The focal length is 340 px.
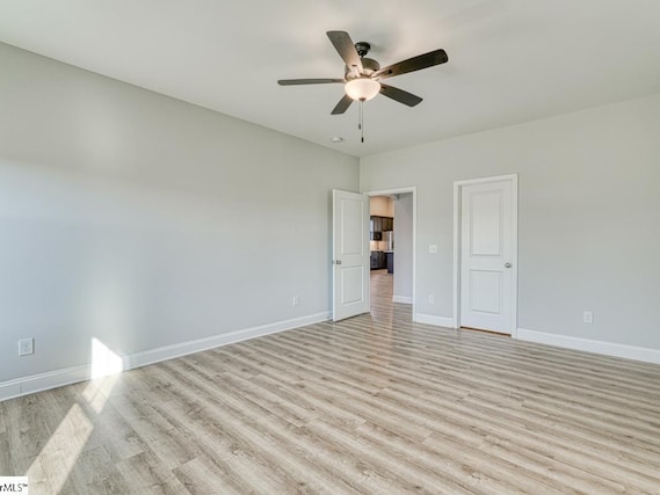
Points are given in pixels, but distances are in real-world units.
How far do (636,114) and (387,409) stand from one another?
12.7 feet

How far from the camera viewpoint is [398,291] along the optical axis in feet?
23.5

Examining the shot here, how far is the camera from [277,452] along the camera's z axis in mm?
2046

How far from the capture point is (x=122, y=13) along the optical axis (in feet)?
7.67

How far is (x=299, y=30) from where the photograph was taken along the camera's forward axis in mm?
2447

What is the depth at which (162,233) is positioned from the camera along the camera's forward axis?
11.9 ft

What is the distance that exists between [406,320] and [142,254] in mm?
3772

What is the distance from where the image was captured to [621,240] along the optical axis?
11.6 feet

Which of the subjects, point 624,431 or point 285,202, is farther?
point 285,202

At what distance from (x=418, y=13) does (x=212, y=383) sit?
10.7 feet

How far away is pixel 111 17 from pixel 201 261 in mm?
2308

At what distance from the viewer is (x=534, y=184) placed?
4.11 m

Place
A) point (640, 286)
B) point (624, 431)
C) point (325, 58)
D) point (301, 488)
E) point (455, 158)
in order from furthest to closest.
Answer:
1. point (455, 158)
2. point (640, 286)
3. point (325, 58)
4. point (624, 431)
5. point (301, 488)

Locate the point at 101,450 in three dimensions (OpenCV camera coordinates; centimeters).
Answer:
(-136, 121, 209)

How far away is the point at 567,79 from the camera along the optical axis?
9.98 feet

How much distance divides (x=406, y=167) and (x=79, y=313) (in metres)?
4.47

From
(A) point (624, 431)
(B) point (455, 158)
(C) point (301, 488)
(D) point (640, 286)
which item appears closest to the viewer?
(C) point (301, 488)

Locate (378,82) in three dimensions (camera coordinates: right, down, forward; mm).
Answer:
(366, -1225, 2537)

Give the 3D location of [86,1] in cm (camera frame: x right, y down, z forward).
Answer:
(-155, -157, 224)

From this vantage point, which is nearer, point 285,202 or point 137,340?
point 137,340

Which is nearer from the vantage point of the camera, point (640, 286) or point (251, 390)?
point (251, 390)

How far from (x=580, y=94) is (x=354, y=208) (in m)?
3.23

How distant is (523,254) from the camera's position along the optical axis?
165 inches
